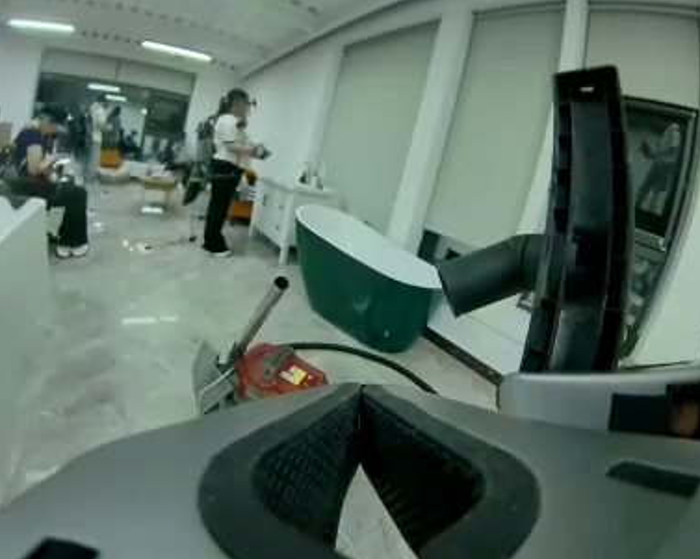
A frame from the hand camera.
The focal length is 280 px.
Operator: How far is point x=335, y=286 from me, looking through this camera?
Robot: 1.80 m.
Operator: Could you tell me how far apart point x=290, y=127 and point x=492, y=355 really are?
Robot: 3.59 m.
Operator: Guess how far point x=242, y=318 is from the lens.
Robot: 1.72 m.
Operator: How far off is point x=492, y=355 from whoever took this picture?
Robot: 1.63 m.
